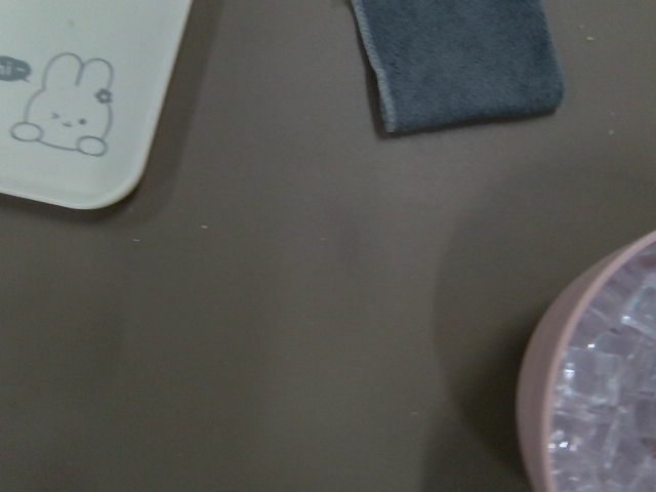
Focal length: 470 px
distance camera point (160,36)
(1) 0.494 m (2) 1.251 m (3) 0.786 m (4) 0.310 m
(4)
Could you estimate how far point (601,152) is from the camera?
(1) 0.176 m (2) 0.096 m (3) 0.588 m (4) 0.321 m
(4)
what is distance of point (57,247) to the camera
(1) 0.601 m (2) 0.290 m
(2)
Straight-line distance, point (601,152) to point (271,313)?
(1) 0.156 m (2) 0.246 m
(2)
Give the depth of point (271,313) relative to the camera.
(1) 0.294 m (2) 0.062 m (3) 0.135 m
(1)
